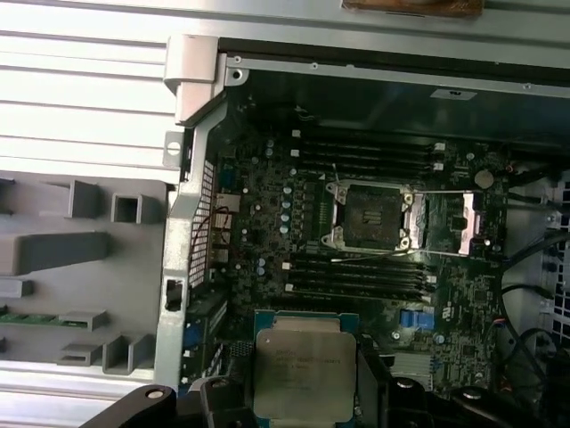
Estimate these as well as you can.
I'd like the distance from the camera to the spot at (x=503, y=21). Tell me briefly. I'd estimate 0.401 m.
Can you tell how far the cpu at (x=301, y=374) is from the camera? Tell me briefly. Roughly 0.148 m.
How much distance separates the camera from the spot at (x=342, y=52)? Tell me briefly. 0.225 m, roughly.
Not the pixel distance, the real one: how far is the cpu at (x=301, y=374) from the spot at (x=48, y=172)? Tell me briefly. approx 0.388 m
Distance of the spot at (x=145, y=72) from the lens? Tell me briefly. 0.400 m from the camera.
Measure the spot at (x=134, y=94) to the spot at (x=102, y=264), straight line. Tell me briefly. approx 0.195 m
